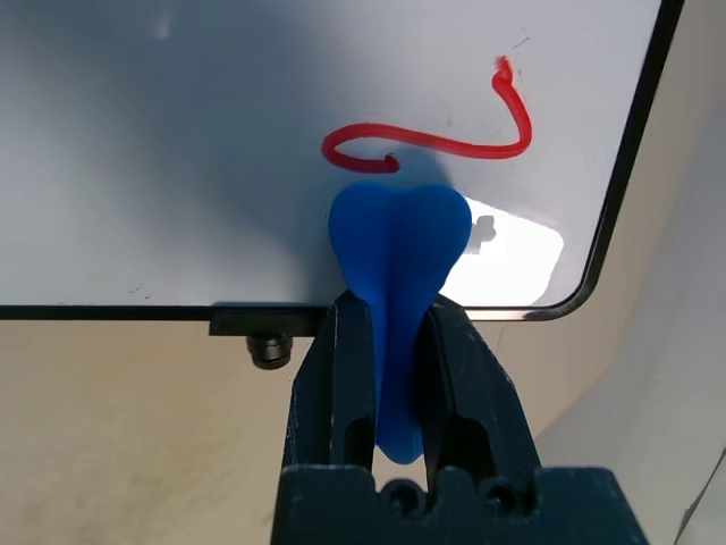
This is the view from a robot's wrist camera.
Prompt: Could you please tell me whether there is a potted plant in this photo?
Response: No, there is no potted plant in the photo.

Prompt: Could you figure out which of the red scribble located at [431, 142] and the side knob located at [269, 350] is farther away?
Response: The side knob

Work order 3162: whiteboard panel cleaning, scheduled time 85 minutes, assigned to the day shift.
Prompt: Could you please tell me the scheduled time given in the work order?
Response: 85 minutes

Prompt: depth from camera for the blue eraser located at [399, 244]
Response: 11 cm

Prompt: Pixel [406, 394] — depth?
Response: 11 cm

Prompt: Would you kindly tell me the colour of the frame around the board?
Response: The frame around the board is black.

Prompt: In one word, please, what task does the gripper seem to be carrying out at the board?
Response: Erasing

